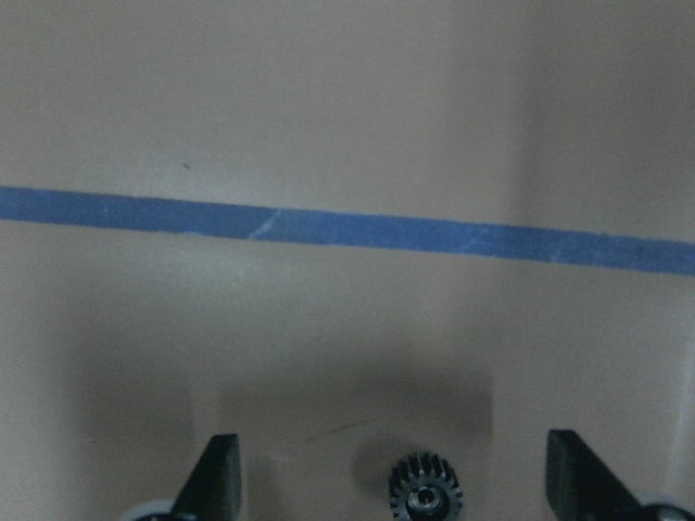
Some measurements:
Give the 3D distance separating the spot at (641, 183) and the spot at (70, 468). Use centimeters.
I'd say 19.7 centimeters.
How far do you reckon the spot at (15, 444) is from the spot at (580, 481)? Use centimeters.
Best guess: 16.7 centimeters.
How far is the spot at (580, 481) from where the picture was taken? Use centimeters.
Roughly 12.4 centimeters from the viewpoint.
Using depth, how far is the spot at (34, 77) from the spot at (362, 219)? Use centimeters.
Somewhere around 10.4 centimeters.
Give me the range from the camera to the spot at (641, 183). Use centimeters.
About 14.8 centimeters from the camera.
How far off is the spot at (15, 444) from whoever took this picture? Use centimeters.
The spot at (15, 444) sits about 15.9 centimeters away.
